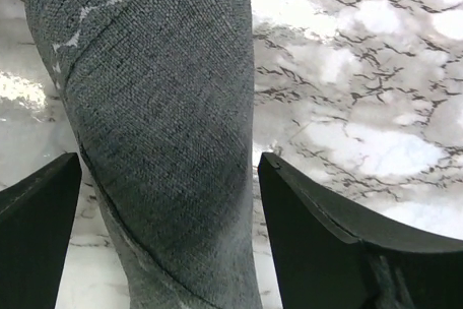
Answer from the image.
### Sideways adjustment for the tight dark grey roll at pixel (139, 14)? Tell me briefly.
0.6 cm left to line up with the tight dark grey roll at pixel (139, 14).

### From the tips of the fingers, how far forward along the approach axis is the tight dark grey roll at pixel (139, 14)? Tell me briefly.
About 1.2 cm.

